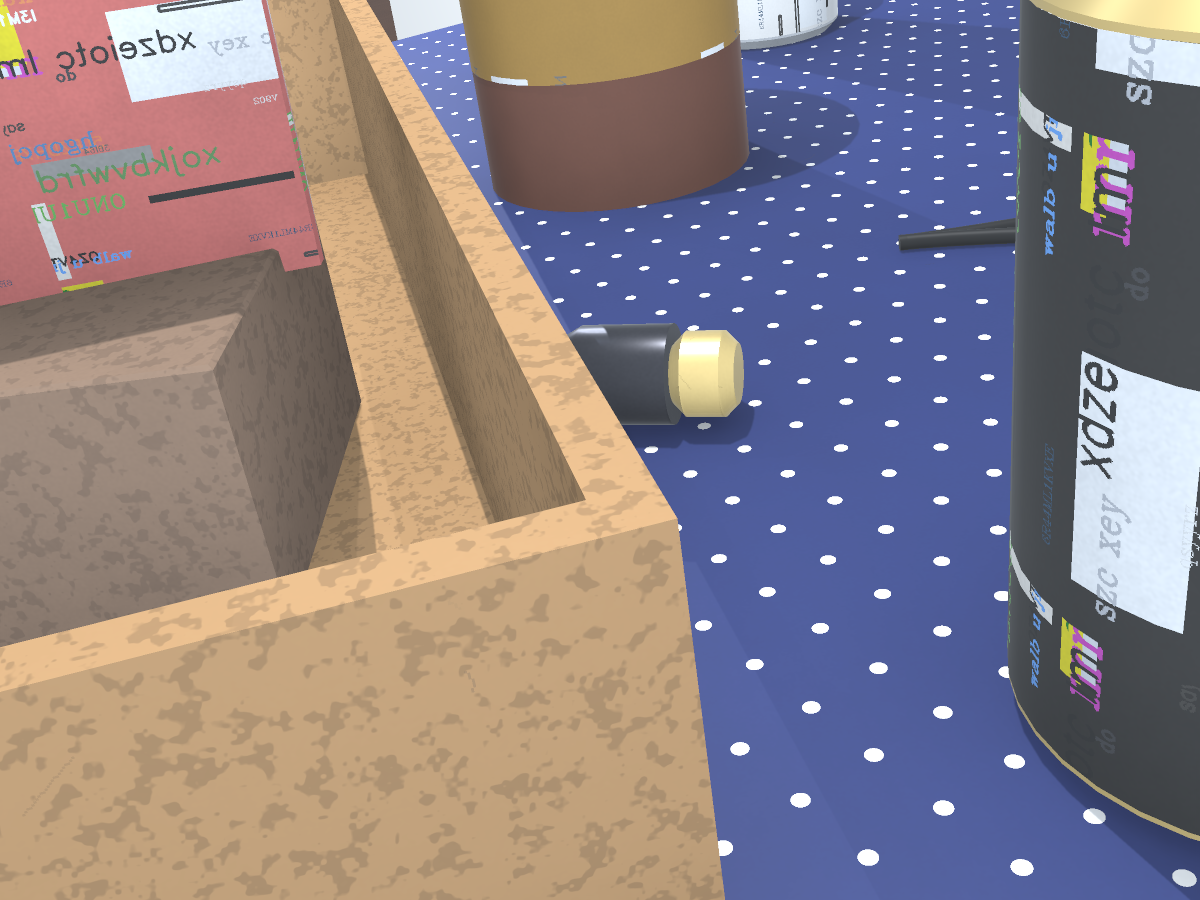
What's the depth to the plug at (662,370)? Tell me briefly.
Roughly 28.1 cm.
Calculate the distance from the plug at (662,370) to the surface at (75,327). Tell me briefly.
11.4 cm or so.
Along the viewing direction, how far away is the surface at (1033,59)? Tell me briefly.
Its depth is about 15.2 cm.
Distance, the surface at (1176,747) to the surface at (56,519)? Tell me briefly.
Around 17.9 cm, point to point.
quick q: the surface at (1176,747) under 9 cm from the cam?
no
